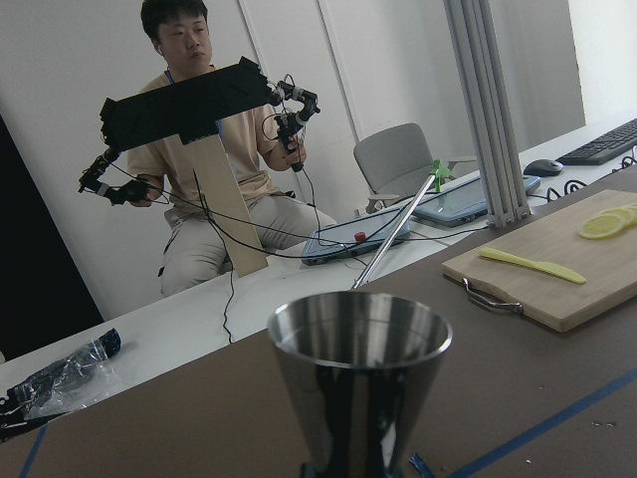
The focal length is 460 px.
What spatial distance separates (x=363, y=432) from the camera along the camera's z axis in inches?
8.64

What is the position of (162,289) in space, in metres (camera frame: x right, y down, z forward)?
(-0.479, 0.146, 1.419)

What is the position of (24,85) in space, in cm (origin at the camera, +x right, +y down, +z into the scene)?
(-136.3, -72.4, 213.1)

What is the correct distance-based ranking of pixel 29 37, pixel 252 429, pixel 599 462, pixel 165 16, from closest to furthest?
1. pixel 599 462
2. pixel 252 429
3. pixel 165 16
4. pixel 29 37

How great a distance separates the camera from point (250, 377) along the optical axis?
60.4 centimetres

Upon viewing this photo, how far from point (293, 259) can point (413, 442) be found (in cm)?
92.8

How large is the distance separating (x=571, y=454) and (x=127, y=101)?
1.151 metres

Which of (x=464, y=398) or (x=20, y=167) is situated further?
(x=20, y=167)

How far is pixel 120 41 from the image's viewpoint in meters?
2.233

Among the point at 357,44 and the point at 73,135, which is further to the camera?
the point at 357,44

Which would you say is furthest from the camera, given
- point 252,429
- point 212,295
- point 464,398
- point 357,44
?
point 357,44

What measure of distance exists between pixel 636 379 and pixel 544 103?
2504mm

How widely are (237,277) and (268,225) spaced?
34.8 centimetres

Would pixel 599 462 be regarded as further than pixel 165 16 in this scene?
No

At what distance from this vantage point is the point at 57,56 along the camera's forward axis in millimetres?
2154

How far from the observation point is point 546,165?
131.8 centimetres

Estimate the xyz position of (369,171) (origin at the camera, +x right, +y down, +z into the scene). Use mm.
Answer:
(251, -345, 2288)

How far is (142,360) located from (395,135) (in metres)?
1.729

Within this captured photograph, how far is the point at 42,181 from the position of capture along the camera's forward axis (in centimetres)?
223.0

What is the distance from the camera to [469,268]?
2.167 feet

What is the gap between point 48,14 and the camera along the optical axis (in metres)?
2.112

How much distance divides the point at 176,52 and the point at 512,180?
1.209 meters

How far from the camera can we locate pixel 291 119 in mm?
1329
